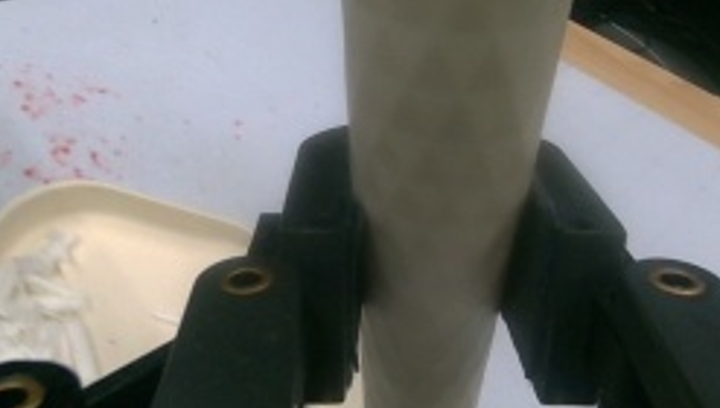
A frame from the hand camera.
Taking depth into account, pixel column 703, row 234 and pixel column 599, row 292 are 308 mm apart.
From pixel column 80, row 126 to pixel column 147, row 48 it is 82 mm.
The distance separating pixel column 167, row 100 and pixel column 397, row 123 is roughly 316 mm.
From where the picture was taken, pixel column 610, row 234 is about 75 mm away.
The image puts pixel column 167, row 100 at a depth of 361 mm.
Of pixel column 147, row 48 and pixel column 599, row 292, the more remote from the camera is pixel column 147, row 48.
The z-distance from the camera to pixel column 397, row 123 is 70 mm.
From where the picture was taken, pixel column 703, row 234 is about 341 mm away.
